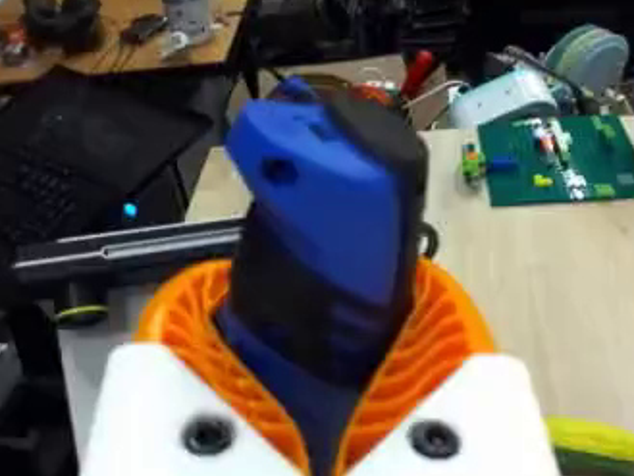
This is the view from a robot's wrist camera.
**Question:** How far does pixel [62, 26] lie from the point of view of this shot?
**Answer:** The depth is 1.500 metres.

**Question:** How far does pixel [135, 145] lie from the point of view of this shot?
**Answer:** The depth is 0.978 metres.

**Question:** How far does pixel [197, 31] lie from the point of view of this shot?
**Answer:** The depth is 1.501 metres.

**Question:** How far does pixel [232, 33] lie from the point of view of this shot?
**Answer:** The depth is 1.515 metres.

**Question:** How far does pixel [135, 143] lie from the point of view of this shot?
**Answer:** The depth is 0.983 metres.

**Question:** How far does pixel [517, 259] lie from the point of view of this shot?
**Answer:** The depth is 0.705 metres.

